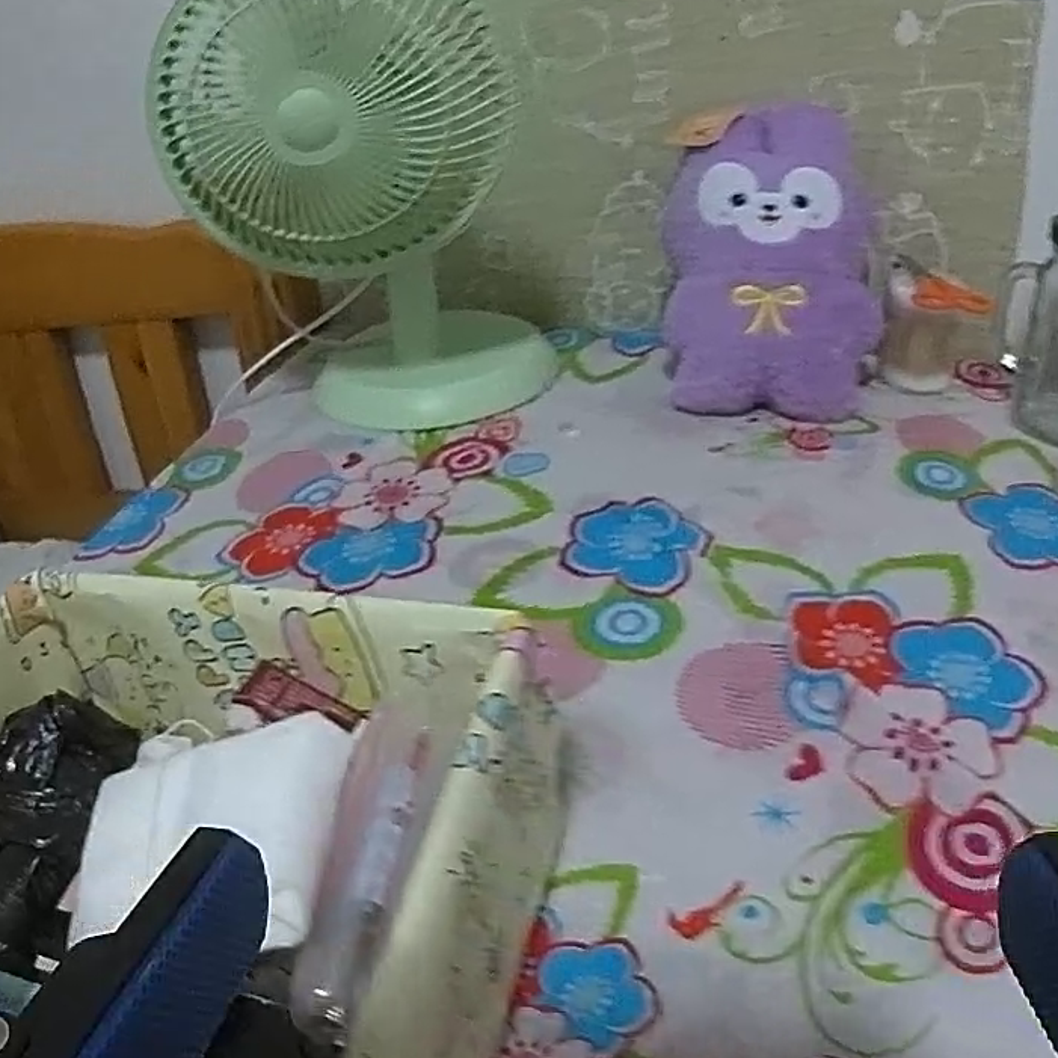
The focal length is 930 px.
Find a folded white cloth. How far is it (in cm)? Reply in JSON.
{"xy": [216, 799], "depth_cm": 22.6}
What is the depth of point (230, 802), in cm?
22.3
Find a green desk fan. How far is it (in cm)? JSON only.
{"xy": [334, 136], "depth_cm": 43.2}
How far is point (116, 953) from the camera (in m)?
0.081
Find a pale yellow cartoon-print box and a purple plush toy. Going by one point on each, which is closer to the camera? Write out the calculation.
Pale yellow cartoon-print box: at (424, 1055), depth: about 17.9 cm
Purple plush toy: at (767, 270), depth: about 54.6 cm
Comparison: 17.9 < 54.6
Answer: pale yellow cartoon-print box
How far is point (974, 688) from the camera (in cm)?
37.7
